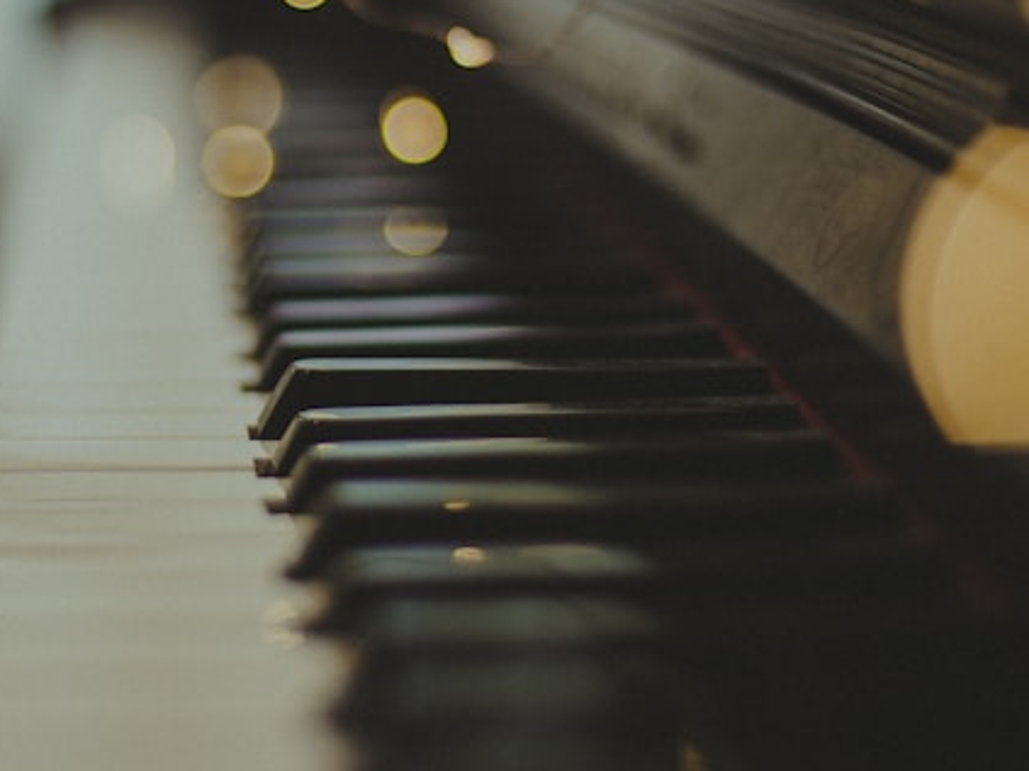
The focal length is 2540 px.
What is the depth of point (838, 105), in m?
0.440
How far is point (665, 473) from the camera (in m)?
0.406
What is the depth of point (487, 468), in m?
0.408
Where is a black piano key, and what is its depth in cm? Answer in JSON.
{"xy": [640, 577], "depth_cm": 37.7}
